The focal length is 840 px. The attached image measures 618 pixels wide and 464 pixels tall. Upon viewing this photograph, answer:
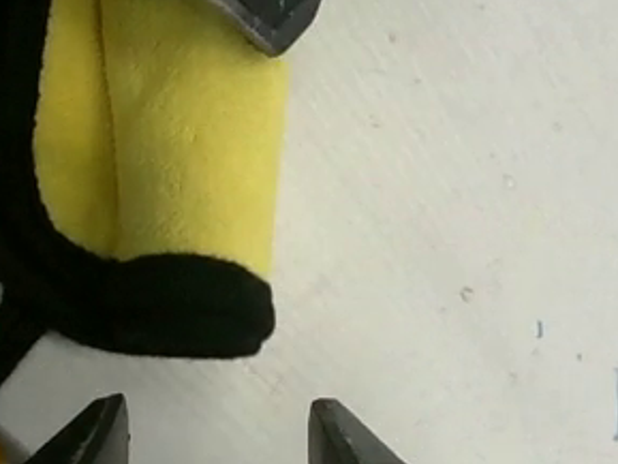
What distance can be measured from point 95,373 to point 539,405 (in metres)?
0.142

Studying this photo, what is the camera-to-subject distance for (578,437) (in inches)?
10.75

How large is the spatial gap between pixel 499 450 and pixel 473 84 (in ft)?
0.356

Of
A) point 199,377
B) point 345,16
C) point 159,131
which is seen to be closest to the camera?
point 159,131

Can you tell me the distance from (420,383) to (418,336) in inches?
0.54

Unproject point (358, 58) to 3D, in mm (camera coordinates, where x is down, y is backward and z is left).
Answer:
(-45, -231, -12)

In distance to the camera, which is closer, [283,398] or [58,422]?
[58,422]

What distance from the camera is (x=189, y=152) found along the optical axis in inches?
6.73

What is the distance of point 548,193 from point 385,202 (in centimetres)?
5.9

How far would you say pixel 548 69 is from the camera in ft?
0.865

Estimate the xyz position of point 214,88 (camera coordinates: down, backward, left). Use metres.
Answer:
(-0.029, -0.174, 0.019)

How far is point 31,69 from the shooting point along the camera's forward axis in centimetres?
17.0

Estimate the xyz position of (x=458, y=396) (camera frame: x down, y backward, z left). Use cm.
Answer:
(4.9, -24.9, -4.4)

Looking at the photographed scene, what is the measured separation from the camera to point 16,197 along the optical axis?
0.563 ft

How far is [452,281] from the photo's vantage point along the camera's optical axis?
0.810ft

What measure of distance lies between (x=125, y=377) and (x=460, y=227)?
0.107 m

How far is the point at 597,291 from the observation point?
0.275m

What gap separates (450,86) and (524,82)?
0.091ft

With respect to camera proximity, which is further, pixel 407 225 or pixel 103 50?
pixel 407 225

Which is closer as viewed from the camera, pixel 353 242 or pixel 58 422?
pixel 58 422

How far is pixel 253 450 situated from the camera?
8.49 inches

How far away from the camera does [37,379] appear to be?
0.616ft

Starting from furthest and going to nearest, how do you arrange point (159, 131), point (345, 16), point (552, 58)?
1. point (552, 58)
2. point (345, 16)
3. point (159, 131)
